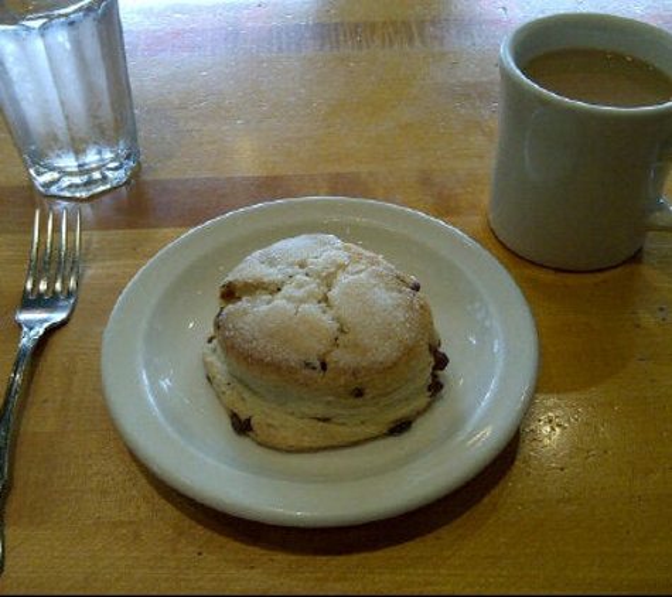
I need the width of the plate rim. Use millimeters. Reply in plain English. 160 mm wide.
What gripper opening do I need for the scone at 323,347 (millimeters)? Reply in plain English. Around 90 mm across.
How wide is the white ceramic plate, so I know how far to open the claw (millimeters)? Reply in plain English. That'd be about 170 mm.
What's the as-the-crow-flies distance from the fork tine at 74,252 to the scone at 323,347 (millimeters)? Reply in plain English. It comes to 163 mm.
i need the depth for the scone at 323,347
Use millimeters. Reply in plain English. Estimated at 426 mm.
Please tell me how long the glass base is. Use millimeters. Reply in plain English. About 54 mm.
